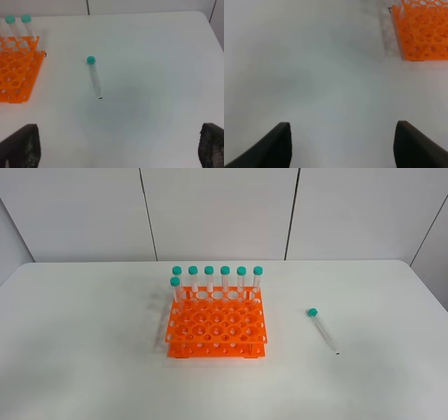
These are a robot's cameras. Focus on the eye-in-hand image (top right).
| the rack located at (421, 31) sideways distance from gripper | Right by 0.172 meters. |
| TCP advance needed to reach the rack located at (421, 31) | 0.348 meters. |
